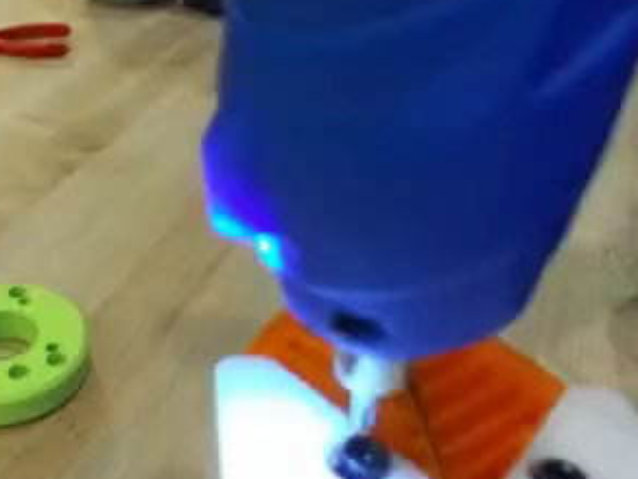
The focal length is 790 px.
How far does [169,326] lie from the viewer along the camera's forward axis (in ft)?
1.40

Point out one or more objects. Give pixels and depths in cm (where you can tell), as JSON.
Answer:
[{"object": "lime-green disc", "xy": [3, 351], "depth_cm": 38.7}, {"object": "dark screw", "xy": [359, 460]}]

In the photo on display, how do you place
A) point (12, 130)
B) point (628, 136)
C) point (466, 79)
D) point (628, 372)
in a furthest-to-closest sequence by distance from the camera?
point (628, 136) > point (12, 130) > point (628, 372) > point (466, 79)

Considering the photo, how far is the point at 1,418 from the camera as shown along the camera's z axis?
345mm

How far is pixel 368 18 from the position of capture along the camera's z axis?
73mm

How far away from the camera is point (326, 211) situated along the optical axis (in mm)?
85

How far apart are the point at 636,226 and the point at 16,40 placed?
551 millimetres

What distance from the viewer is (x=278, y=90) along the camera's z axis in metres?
0.08

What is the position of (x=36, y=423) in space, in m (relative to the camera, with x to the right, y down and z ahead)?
(-0.132, 0.087, 0.356)

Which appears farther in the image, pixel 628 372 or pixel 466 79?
pixel 628 372

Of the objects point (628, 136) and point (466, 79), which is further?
point (628, 136)

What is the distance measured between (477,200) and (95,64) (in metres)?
0.69

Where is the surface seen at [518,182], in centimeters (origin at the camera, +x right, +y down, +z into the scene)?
(1.9, -0.5, 8.3)

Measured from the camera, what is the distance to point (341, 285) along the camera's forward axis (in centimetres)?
9.2

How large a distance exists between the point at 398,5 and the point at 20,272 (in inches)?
16.50

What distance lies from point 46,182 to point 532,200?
1.634 ft

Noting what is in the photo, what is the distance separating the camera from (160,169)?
568 mm

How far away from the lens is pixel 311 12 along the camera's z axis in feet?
0.24
